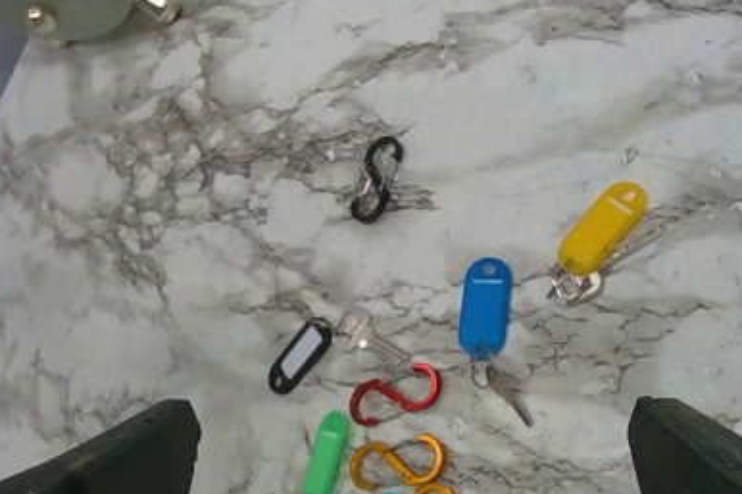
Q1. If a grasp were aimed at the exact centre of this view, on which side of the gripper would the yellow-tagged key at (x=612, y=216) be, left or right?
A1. right

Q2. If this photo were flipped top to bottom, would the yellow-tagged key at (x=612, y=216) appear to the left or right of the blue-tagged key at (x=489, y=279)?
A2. right

